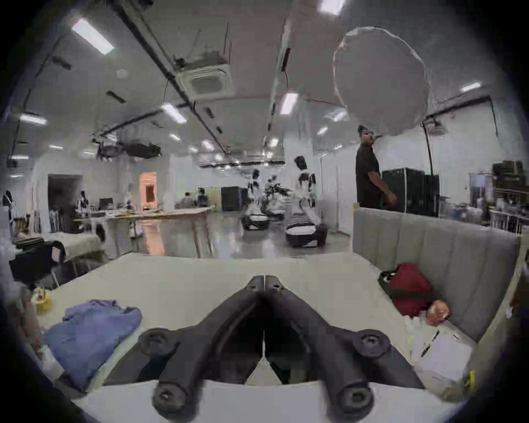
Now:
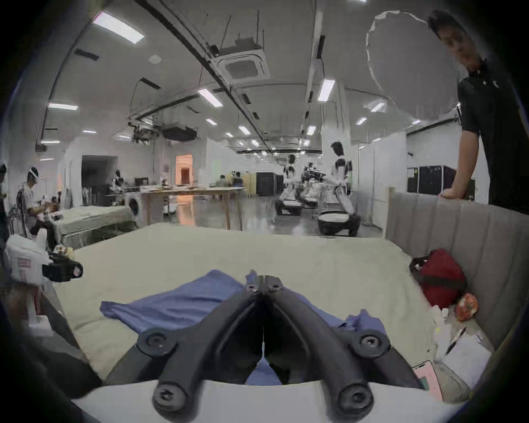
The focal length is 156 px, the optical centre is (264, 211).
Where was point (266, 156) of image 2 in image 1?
[230, 169]
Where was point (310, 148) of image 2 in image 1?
[273, 159]
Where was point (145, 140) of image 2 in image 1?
[109, 157]
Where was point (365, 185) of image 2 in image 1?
[330, 192]
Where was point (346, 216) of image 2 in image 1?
[313, 227]
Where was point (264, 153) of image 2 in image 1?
[227, 166]
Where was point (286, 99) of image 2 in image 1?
[249, 112]
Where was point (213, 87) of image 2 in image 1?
[177, 102]
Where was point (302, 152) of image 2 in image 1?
[266, 164]
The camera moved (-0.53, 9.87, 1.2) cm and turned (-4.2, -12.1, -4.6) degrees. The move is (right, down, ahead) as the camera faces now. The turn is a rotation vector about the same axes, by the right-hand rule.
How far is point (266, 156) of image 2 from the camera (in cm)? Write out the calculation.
Same point in image 1: (230, 169)
Lens distortion: small
Corrected for the turn = (230, 169) rotated by (4.2, 12.1, 4.6) degrees = (267, 156)
Shift in x = 267 - 266 = 1 px, too small to triangulate
Depth ~ 833.3 cm
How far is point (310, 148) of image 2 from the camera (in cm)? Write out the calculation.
Same point in image 1: (273, 159)
Lens distortion: too large to triangulate
Depth ~ 793.6 cm
